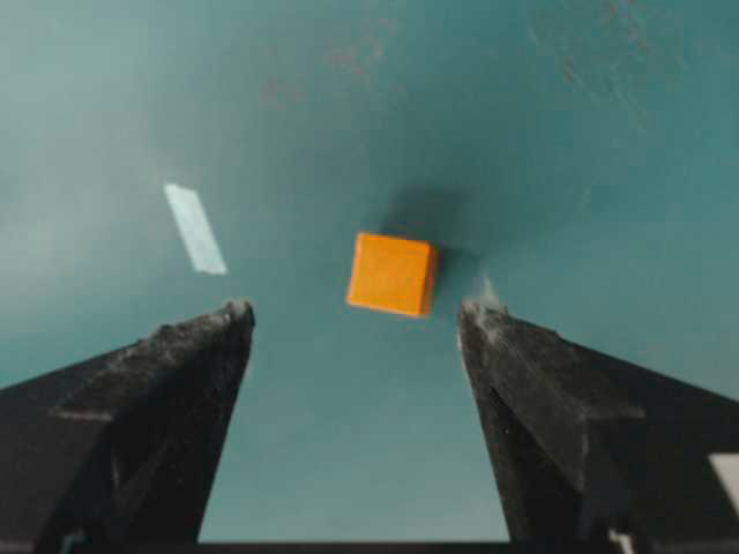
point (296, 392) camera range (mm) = 287
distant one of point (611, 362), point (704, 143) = point (704, 143)
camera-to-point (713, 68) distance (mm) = 256
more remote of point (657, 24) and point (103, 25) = point (103, 25)
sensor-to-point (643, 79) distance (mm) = 261
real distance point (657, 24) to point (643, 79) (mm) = 19
